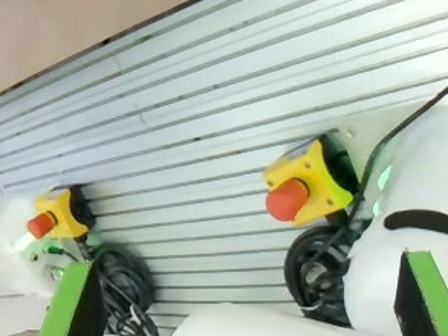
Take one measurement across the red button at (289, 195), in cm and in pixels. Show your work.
True size ≈ 4.8 cm
Opposite edges: (271, 214), (303, 183)
Apparent size = √((303 − 271)² + (214 − 183)²) = 45 px
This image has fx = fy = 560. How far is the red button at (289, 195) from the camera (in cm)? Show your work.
Distance = focal length × true size ÷ apparent size = 560 × 4.8 ÷ 45 = 59.7 cm
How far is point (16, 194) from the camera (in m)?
1.043
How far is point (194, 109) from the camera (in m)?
0.724
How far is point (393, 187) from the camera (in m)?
0.474
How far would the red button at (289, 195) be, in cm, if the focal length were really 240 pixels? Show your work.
Distance = focal length × true size ÷ apparent size = 240 × 4.8 ÷ 45 = 25.6 cm
